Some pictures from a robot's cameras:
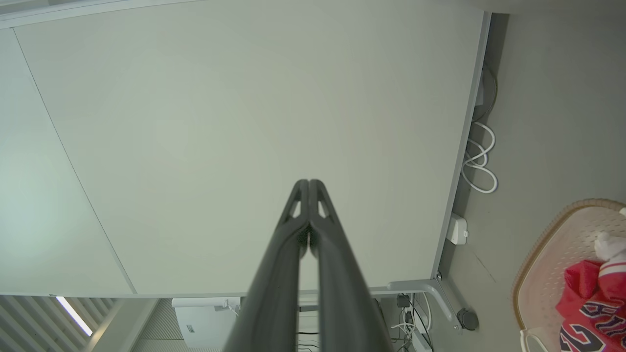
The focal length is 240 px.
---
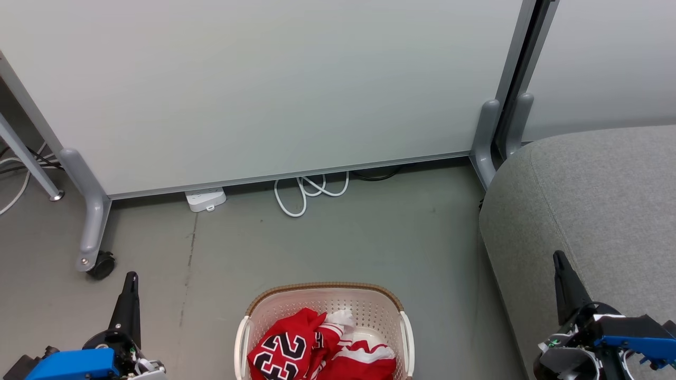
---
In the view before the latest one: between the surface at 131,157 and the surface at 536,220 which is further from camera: surface at 131,157
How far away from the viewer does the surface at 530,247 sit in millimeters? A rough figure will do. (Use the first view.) 540
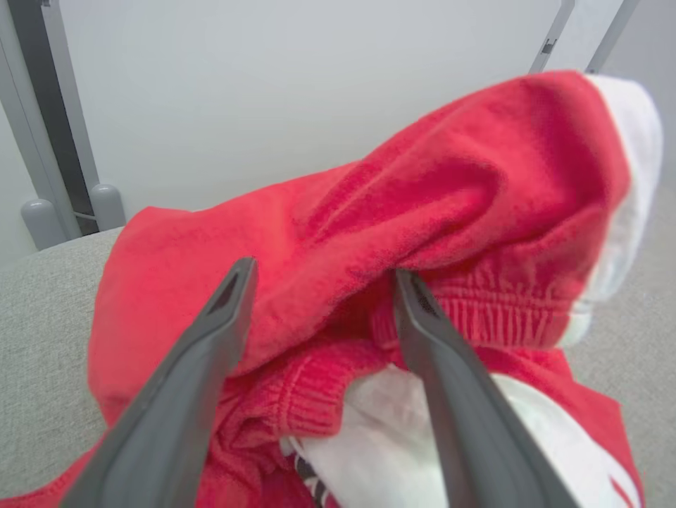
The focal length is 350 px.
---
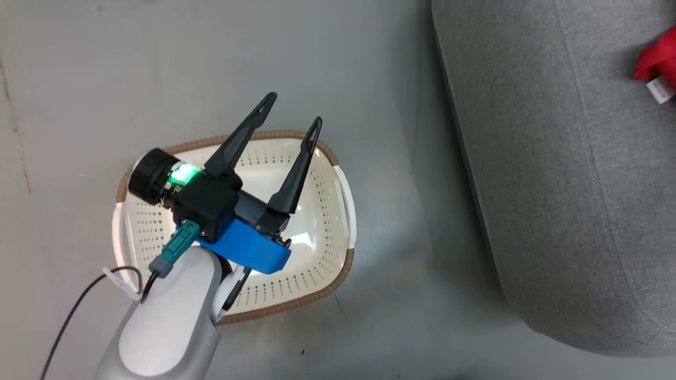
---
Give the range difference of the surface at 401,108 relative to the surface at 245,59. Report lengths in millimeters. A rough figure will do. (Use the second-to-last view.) 265
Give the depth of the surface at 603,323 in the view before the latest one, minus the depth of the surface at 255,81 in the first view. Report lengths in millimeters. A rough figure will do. -320
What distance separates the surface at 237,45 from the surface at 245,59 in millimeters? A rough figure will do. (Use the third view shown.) 23
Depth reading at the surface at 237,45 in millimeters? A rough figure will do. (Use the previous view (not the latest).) 474
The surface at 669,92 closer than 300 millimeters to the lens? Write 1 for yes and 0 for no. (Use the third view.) 0
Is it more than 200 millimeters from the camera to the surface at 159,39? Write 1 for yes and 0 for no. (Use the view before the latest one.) 1
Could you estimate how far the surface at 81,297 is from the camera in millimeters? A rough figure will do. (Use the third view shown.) 213
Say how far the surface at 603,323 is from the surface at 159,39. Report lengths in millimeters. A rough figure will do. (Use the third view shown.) 557
